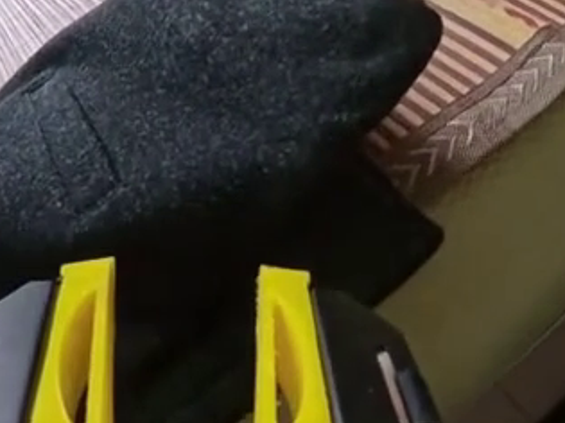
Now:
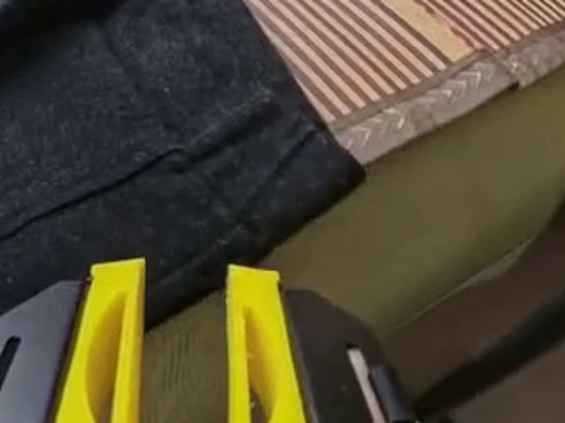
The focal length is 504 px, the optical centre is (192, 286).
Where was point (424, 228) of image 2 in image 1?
[518, 254]
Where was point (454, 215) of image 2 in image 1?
[551, 232]
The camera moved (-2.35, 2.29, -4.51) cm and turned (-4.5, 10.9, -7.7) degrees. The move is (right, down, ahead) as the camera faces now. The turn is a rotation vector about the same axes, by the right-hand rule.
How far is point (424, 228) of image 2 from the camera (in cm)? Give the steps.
Match in image 1: (518, 254)
Lens distortion: too large to triangulate
Depth ≈ 33.1 cm
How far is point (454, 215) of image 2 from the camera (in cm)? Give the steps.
Match in image 1: (551, 232)
Lens distortion: too large to triangulate
Depth ≈ 33.6 cm
